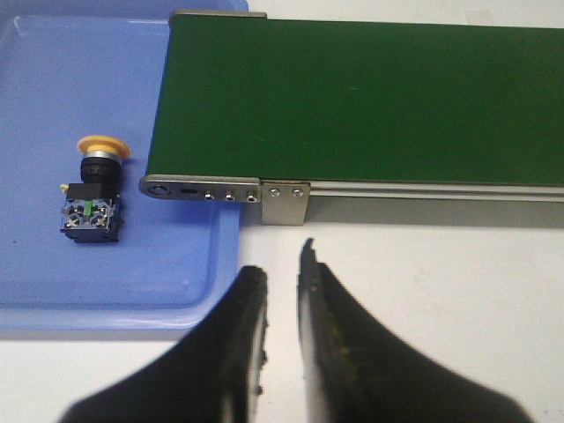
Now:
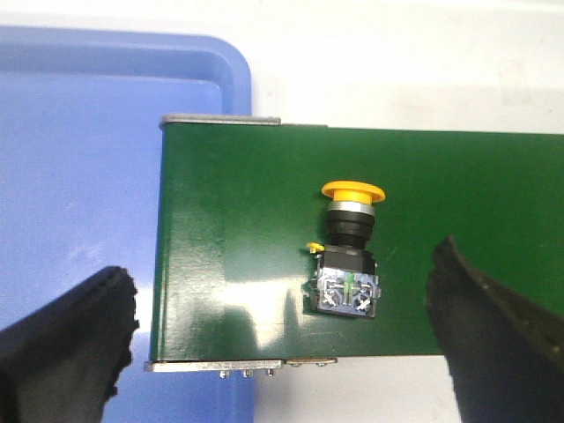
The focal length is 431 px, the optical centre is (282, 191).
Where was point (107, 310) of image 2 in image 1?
on the gripper
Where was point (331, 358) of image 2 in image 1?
[300, 178]
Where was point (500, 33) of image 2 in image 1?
out of view
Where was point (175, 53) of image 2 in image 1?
out of view
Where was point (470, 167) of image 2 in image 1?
[424, 46]
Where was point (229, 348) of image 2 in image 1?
[211, 168]
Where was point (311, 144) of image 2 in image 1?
[287, 30]
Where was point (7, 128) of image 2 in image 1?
[48, 53]
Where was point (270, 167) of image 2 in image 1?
[252, 46]
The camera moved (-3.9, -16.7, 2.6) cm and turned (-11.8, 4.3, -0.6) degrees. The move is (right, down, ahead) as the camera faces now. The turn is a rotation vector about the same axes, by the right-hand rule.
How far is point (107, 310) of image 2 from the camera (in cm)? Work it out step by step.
Match in image 1: it moves with the camera, so can't triangulate
Depth by eye ≈ 8.9 cm
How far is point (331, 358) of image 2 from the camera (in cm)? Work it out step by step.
Match in image 1: (300, 178)
Lens distortion: small
With the camera's turn undone = (300, 178) rotated by (11.8, -4.3, 0.6) degrees = (268, 87)
Parallax in y = 87 − 358 = -271 px
Pixels from centre = 87 − 191 = -104 px
Depth = (focal length × move down − pixels from centre × move ahead) / parallax = (431 × (-16.7) − (-104) × 2.6) / (-271) = (-7197.7 − (-270.4)) / (-271) = -6927.3 / (-271) = 25.6 cm
